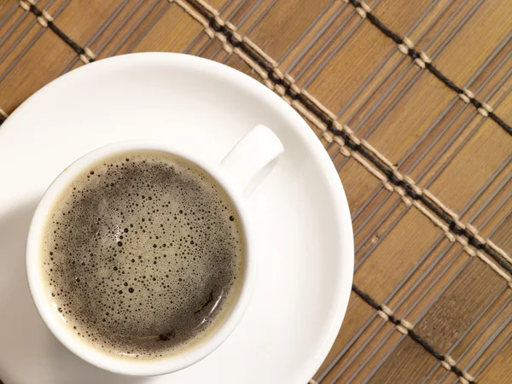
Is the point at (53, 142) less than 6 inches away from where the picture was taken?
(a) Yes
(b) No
b
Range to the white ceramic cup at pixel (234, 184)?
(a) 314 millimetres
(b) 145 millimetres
a
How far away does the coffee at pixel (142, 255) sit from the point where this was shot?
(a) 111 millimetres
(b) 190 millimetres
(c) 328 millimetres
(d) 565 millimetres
c
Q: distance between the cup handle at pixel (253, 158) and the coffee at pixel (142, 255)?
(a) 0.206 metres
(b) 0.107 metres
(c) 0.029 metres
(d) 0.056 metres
d
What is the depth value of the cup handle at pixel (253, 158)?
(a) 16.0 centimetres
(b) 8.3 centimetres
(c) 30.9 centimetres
c
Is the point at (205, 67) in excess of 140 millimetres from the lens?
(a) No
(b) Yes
b
